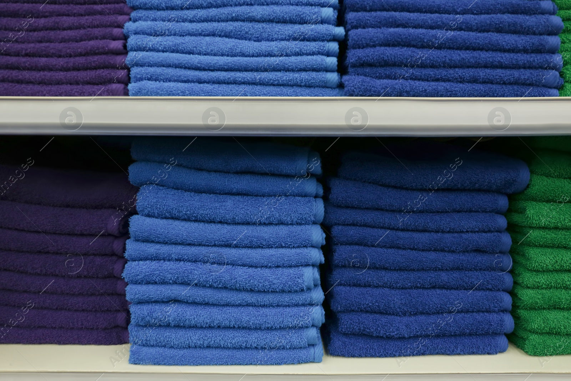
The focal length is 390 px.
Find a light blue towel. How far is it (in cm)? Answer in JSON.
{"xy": [237, 30], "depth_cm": 60.3}
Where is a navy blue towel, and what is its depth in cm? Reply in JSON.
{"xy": [412, 199], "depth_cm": 63.9}
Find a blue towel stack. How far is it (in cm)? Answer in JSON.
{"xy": [224, 254], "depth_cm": 61.9}
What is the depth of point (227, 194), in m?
0.632
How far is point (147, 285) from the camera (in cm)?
61.6
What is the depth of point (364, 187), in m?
0.637
